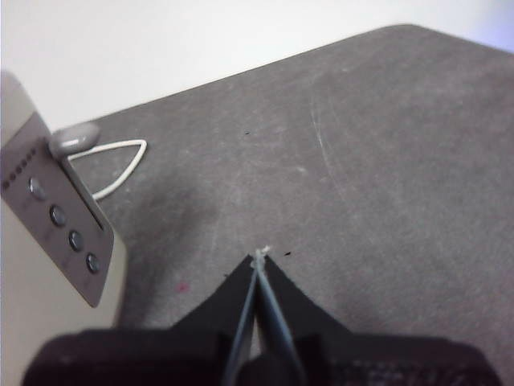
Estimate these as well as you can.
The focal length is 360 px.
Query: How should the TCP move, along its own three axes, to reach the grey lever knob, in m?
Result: left by 0.116 / up by 0.021 / forward by 0.109
